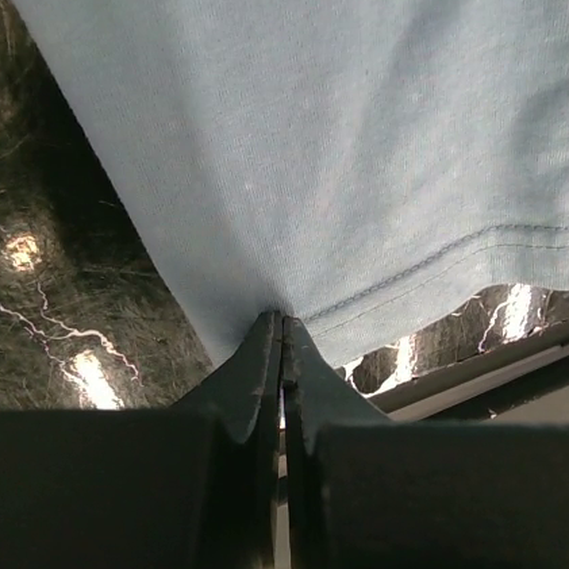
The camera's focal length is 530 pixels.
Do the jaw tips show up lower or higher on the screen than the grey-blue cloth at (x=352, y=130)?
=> lower
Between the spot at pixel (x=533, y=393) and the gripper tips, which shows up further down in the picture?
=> the spot at pixel (x=533, y=393)
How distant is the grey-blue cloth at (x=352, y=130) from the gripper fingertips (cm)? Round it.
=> about 6 centimetres
